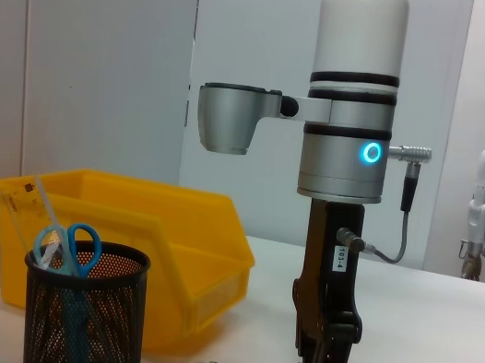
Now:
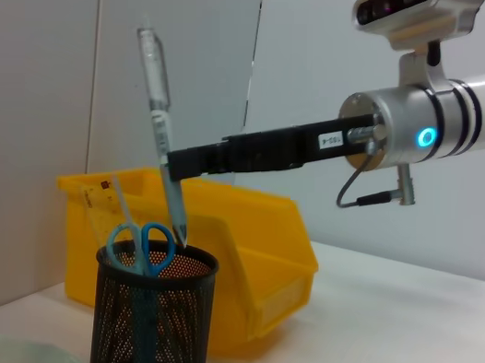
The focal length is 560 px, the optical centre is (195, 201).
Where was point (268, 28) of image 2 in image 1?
[205, 28]
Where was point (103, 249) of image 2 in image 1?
[31, 252]
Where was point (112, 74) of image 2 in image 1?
[45, 74]
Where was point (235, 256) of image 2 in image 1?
[169, 254]
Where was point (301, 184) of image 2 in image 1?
[241, 182]
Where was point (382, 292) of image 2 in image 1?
hidden
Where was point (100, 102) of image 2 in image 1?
[32, 103]
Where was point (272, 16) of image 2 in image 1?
[208, 16]
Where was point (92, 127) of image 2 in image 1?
[25, 129]
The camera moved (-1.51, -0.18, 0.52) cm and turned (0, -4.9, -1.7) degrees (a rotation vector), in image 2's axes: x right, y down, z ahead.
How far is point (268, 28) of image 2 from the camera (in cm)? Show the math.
Same point in image 1: (205, 28)
Lens distortion: small
With the camera's turn undone = (205, 28) rotated by (0, 4.9, 1.7) degrees = (258, 28)
Disparity in x = 258 - 268 = -10 px
Pixels from centre = 258 - 195 = 63 px
Depth = (focal length * move right - pixels from centre * move ahead) / disparity = (560 * (-1.51) - 63 * 0.52) / (-10) = (-845.6 - 32.76) / (-10) = -878.36 / (-10) = 87.8 cm
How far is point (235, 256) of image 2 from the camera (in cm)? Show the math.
Same point in image 1: (169, 254)
Lens distortion: small
With the camera's turn undone = (169, 254) rotated by (0, 4.9, 1.7) degrees = (215, 254)
Disparity in x = 215 - 235 = -20 px
Pixels from centre = 215 - 195 = 20 px
Depth = (focal length * move right - pixels from centre * move ahead) / disparity = (560 * (-1.51) - 20 * 0.52) / (-20) = (-845.6 - 10.4) / (-20) = -856 / (-20) = 42.8 cm
